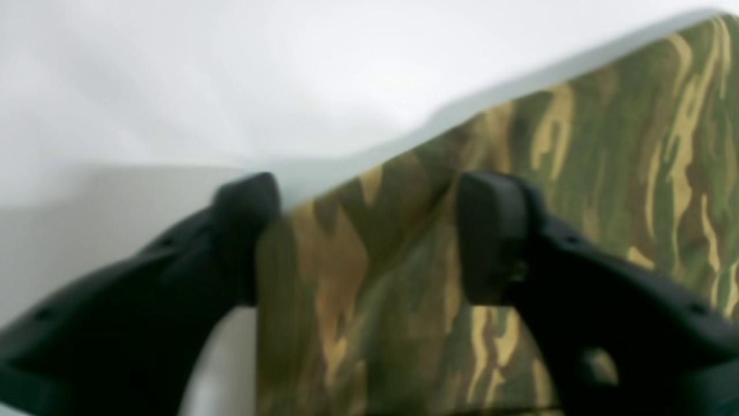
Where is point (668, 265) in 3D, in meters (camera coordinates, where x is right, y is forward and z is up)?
(0.131, 0.138, -0.024)

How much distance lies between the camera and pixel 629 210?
13.3 centimetres

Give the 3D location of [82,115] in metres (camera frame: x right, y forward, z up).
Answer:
(-0.105, 0.110, 0.034)

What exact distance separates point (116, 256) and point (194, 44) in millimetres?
83

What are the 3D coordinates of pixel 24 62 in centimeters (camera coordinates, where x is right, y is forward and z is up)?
(-12.3, 10.6, 5.2)

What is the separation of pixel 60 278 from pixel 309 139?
10.3 cm

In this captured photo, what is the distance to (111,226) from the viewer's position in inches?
4.49

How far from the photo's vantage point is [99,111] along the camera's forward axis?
111mm

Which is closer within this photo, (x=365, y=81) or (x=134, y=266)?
(x=134, y=266)

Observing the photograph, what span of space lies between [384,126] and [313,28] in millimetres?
46

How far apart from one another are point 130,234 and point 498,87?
0.157m

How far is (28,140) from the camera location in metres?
0.108

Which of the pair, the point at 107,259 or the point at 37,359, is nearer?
the point at 37,359

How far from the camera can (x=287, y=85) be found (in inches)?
4.74

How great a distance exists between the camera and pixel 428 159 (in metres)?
0.110

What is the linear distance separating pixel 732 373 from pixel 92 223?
170 millimetres

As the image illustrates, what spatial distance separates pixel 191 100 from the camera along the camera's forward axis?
116 mm

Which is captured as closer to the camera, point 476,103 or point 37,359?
point 37,359

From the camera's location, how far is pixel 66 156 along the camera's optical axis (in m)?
0.110

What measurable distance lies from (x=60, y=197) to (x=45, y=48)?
0.172 feet

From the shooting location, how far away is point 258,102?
11.9cm
